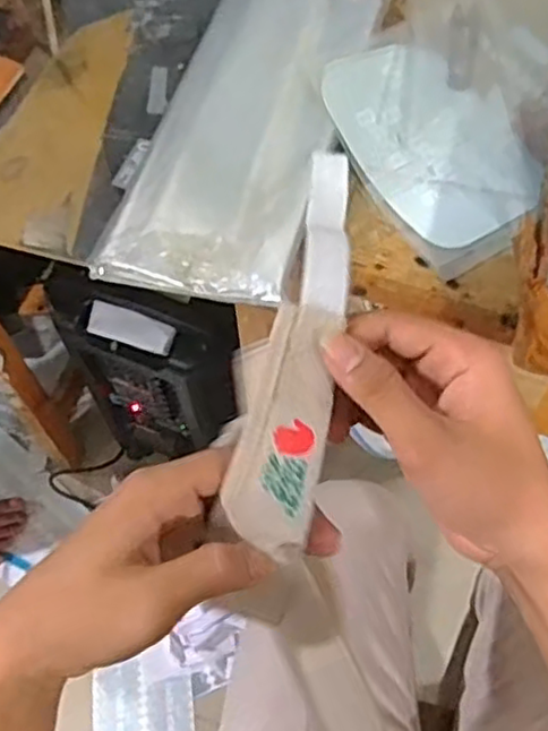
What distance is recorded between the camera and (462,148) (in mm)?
662

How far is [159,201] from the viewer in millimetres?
612

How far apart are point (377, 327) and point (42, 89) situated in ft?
1.642

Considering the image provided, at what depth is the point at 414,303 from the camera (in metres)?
0.599

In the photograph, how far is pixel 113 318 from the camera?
0.962 m

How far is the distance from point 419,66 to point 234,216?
0.839 feet

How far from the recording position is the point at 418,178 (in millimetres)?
649

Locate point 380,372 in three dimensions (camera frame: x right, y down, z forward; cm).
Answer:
(4.6, 0.3, 33.3)

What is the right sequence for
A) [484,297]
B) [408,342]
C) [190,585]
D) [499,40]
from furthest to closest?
[499,40] > [484,297] > [408,342] > [190,585]

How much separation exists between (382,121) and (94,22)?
29.5cm

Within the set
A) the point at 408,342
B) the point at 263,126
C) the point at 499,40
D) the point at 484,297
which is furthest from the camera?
the point at 499,40

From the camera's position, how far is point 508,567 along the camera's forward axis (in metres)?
0.333

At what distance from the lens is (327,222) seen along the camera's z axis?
393mm

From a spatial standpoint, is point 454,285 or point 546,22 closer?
point 454,285

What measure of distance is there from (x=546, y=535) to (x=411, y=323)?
10.9cm

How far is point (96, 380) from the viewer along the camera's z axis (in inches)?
42.96

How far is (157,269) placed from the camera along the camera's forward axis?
1.915 feet

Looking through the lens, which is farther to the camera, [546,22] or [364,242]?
[546,22]

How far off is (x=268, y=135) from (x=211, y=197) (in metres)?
0.081

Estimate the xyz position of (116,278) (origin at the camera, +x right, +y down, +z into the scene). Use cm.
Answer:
(-12.1, -6.6, 59.6)

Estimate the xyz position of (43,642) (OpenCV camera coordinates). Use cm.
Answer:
(-9.2, 11.1, 30.8)

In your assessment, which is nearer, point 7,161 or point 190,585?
point 190,585

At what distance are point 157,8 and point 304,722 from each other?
655mm
